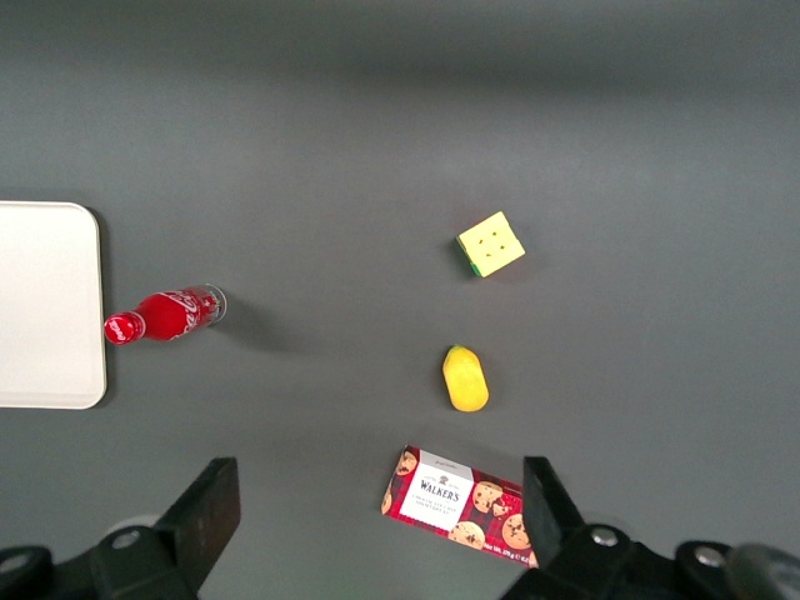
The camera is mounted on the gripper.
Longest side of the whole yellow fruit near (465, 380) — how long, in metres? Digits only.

0.082

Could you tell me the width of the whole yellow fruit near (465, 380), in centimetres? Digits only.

4.6

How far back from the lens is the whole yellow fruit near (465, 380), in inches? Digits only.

23.0

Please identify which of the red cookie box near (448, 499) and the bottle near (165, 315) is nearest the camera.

bottle

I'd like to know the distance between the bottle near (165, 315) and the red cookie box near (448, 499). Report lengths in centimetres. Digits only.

39.9

